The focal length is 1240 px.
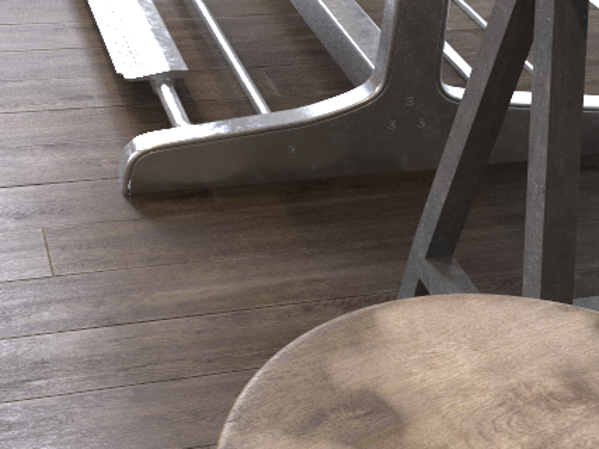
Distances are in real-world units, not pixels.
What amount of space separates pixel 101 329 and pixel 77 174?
1.15 feet

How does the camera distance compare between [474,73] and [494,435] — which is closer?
[494,435]

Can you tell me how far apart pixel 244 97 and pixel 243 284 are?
52cm

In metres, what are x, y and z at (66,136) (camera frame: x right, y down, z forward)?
(-0.35, -0.13, 1.85)

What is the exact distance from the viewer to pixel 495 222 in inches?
69.0

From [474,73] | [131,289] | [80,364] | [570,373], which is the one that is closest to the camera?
[570,373]

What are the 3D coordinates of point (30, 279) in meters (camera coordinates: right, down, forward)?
(-0.33, 0.07, 1.54)

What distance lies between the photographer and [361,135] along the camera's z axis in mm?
1792

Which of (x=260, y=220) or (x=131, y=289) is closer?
(x=131, y=289)

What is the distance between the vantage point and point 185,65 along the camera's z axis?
1908mm

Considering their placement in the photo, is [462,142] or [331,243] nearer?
[462,142]

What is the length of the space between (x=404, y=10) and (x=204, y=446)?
0.69 meters

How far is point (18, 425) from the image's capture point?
133 centimetres

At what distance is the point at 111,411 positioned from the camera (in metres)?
1.36

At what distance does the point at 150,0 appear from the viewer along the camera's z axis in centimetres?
211

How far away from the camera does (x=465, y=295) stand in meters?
0.70

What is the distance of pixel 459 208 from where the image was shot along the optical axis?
127 centimetres

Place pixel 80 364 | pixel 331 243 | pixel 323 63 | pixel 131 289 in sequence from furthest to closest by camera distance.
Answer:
1. pixel 323 63
2. pixel 331 243
3. pixel 131 289
4. pixel 80 364

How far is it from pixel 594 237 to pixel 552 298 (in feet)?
2.23

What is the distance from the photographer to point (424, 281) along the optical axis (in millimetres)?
1326

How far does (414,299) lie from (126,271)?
930 mm

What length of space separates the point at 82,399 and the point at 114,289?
0.20 meters

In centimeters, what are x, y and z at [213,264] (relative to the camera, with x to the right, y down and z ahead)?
(-11, 5, 161)
